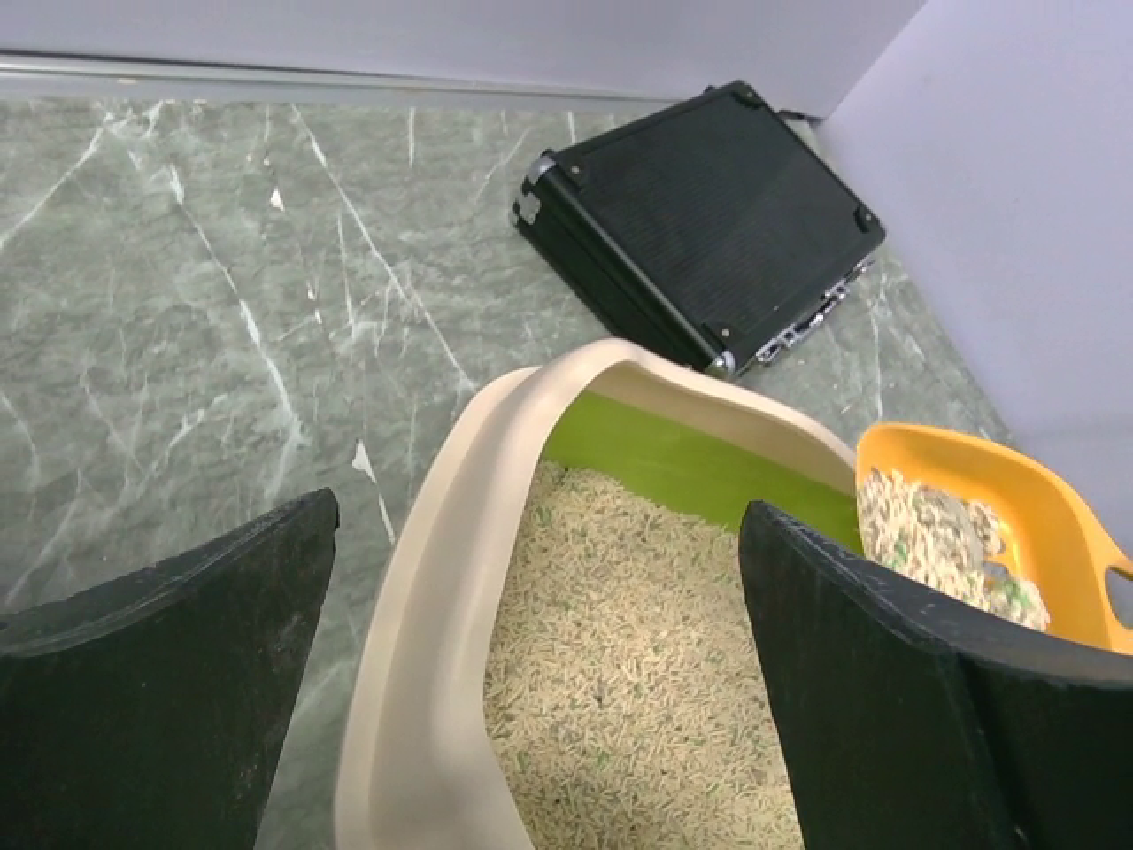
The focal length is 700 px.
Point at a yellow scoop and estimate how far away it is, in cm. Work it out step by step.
Position in the image: (1059, 548)
Opposite edges: (884, 423), (1107, 595)
Size in pixels = sqrt((1107 - 884)^2 + (595 - 423)^2) = 282 px
Physical size: about 10.0 cm
Distance = focal length * physical size / size in pixels = 700 * 10.0 / 282 = 24.8 cm
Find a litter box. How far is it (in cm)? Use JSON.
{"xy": [691, 441], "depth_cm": 39.4}
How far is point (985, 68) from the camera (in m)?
0.67
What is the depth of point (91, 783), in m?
0.07
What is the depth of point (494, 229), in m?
0.53
